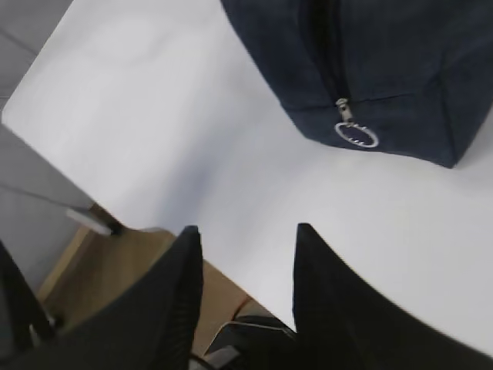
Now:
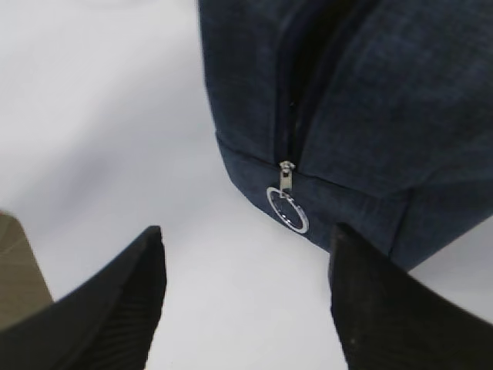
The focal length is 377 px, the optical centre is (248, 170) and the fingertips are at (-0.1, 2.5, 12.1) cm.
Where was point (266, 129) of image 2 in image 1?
[315, 83]
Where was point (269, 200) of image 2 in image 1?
[339, 134]
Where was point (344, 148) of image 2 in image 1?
[373, 71]
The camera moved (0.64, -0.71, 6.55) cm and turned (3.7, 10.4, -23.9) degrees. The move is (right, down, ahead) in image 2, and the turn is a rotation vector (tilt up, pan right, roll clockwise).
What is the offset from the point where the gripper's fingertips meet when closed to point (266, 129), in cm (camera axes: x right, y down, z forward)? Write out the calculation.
In image 1: (315, 83)
Lens distortion: small
Corrected for the turn = (315, 83) rotated by (-3.7, -10.4, 23.9) degrees = (271, 129)
Shift in x = 271 − 266 = 5 px, too small to triangulate
Depth ≈ 15.9 cm
Right of the camera = (x − centre x) × depth ÷ focal length = (266 − 248) × 15.9 ÷ 377 = 0.8 cm
Down from the camera = (y − centre y) × depth ÷ focal length = (129 − 170) × 15.9 ÷ 377 = -1.7 cm
From the fingertips = (right, down, depth) − fingertips = (0.8, -1.7, 15.9) − (-0.1, 2.5, 12.1) = (0.9, -4.2, 3.8) cm
If I closed now, would that point be between the fingertips? no
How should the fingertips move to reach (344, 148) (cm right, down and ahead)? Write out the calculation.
In image 1: (373, 71)
Lens distortion: small, but the parallax is too slight for a reliable depth
Depth ≈ 14.2 cm
Right of the camera = (x − centre x) × depth ÷ focal length = (344 − 248) × 14.2 ÷ 377 = 3.6 cm
Down from the camera = (y − centre y) × depth ÷ focal length = (148 − 170) × 14.2 ÷ 377 = -0.8 cm
From the fingertips = (right, down, depth) − fingertips = (3.6, -0.8, 14.2) − (-0.1, 2.5, 12.1) = (3.7, -3.3, 2.1) cm
If I closed now, would that point be between the fingertips? no
